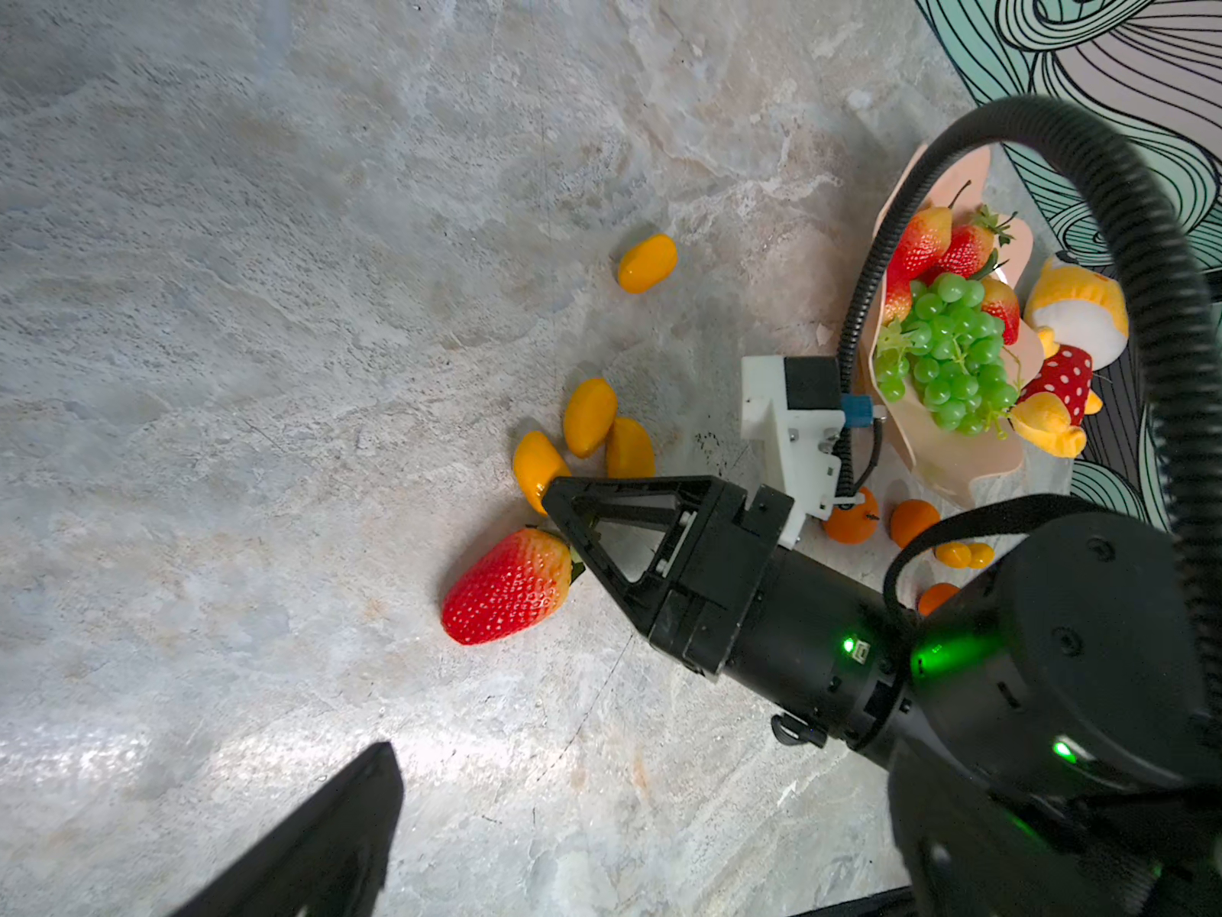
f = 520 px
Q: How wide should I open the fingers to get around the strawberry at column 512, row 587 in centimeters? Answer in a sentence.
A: The strawberry at column 512, row 587 has a width of 3.6 centimeters.
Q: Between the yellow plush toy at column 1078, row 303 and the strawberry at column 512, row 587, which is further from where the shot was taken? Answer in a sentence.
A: Measured from the camera, the farther of the strawberry at column 512, row 587 and the yellow plush toy at column 1078, row 303 is the yellow plush toy.
